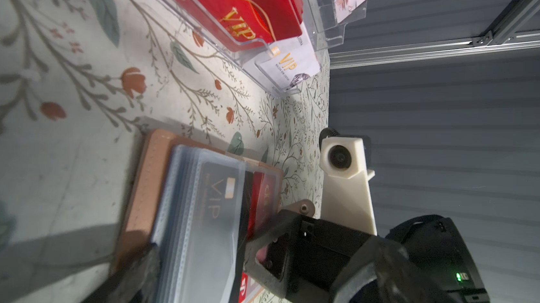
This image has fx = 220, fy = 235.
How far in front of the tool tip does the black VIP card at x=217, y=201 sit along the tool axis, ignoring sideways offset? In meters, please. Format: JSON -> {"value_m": 0.032}
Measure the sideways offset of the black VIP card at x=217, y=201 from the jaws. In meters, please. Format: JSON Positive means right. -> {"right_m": -0.026}
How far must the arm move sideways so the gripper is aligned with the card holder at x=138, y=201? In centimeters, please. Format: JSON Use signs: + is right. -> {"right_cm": -5.4}
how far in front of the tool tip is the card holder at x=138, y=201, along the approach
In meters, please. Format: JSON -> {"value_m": 0.010}
